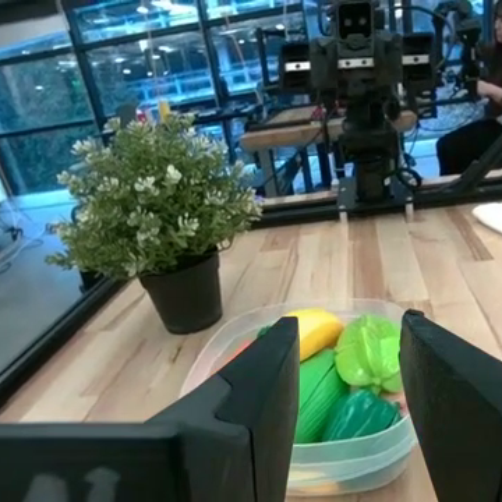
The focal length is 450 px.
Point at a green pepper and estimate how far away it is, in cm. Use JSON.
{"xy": [363, 413], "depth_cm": 26.9}
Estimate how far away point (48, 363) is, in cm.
46.9
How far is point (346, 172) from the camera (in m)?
0.743
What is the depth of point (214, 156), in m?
0.440
